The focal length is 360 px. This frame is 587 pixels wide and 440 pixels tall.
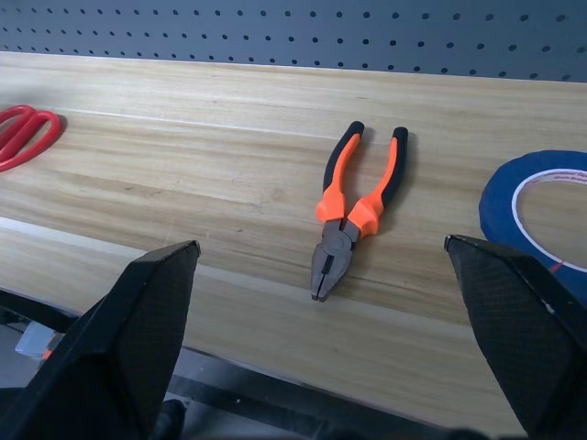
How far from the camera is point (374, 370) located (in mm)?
190

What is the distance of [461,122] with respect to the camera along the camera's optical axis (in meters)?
0.282

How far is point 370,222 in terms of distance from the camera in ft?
0.739

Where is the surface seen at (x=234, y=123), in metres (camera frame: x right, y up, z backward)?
(-0.048, 0.085, -0.318)

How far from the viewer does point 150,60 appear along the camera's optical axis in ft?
1.316

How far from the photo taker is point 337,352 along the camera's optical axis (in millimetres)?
198

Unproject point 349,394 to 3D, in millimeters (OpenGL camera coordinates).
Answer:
(31, -90, -185)

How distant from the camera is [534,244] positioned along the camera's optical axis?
207 millimetres

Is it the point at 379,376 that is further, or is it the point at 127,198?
the point at 127,198

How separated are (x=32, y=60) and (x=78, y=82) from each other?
10.5 centimetres

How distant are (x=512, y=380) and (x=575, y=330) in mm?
20

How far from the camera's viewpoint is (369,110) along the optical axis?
302 mm

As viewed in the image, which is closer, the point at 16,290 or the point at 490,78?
the point at 16,290

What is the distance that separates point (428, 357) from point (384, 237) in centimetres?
7.6

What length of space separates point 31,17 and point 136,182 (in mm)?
289

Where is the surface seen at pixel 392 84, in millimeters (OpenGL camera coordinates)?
(91, 119, -316)

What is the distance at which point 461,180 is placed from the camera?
0.252 metres

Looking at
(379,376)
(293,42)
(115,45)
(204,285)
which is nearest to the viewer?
(379,376)

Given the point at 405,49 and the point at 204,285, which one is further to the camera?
the point at 405,49

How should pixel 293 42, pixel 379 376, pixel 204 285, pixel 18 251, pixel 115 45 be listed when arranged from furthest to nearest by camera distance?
pixel 115 45
pixel 293 42
pixel 18 251
pixel 204 285
pixel 379 376

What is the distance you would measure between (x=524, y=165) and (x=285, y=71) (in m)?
0.223

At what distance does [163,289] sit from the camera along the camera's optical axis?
78 mm

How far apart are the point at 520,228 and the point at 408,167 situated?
83 mm
